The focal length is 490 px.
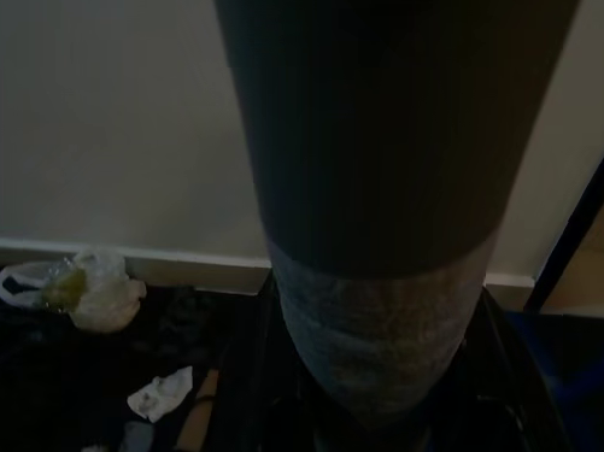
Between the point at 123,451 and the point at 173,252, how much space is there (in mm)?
310

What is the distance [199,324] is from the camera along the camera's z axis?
2.695 ft

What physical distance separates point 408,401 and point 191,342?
79.3 centimetres

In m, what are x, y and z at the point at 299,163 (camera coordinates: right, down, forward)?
(0.000, -0.007, 0.051)

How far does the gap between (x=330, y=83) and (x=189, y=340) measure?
82.0 centimetres

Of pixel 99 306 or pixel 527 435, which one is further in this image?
pixel 99 306

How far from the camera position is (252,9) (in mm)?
44

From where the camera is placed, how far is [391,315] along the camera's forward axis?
5.6 cm

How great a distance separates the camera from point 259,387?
63mm

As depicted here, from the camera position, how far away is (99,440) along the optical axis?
753 mm

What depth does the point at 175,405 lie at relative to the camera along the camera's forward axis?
773 mm

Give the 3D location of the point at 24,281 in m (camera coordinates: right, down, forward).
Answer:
(-0.459, 0.091, 0.845)

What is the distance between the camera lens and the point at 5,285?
2.777 ft

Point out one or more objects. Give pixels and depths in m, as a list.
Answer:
- crumpled plastic bag (66, 286): 0.814 m
- dark broom stick (391, 191): 0.048 m

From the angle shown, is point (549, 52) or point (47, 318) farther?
point (47, 318)

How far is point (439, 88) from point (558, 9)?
0.039ft

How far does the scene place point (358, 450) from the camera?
7.6 cm
